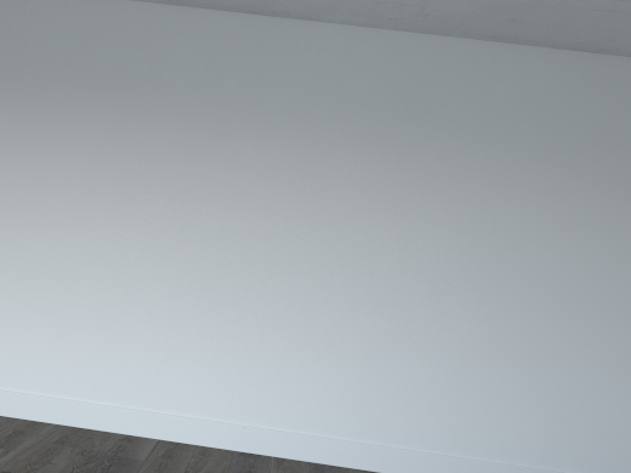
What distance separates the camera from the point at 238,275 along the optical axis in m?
7.95

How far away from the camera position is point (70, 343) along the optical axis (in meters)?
7.90

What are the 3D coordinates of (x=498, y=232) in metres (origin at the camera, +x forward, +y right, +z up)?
(8.02, 1.31, 0.03)

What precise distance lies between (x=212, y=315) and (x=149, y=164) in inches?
48.1

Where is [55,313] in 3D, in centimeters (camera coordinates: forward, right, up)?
(789, -194, -58)

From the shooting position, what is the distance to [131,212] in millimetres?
7936

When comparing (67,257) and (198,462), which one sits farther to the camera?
(67,257)

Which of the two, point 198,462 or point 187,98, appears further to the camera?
point 187,98

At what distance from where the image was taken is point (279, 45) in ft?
26.3

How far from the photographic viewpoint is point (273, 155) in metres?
7.98

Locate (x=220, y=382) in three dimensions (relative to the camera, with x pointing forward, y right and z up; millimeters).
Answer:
(7920, -702, -1075)

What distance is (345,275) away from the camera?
797cm

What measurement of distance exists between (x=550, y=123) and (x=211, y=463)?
11.3 feet

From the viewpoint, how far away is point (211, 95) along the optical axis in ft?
26.2

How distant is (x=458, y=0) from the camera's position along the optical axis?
702cm

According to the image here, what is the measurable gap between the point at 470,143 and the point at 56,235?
313 centimetres

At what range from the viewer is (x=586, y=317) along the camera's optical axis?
26.3 feet

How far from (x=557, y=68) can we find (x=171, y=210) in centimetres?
301

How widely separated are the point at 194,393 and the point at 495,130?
293 centimetres

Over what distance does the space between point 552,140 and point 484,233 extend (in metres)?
0.84
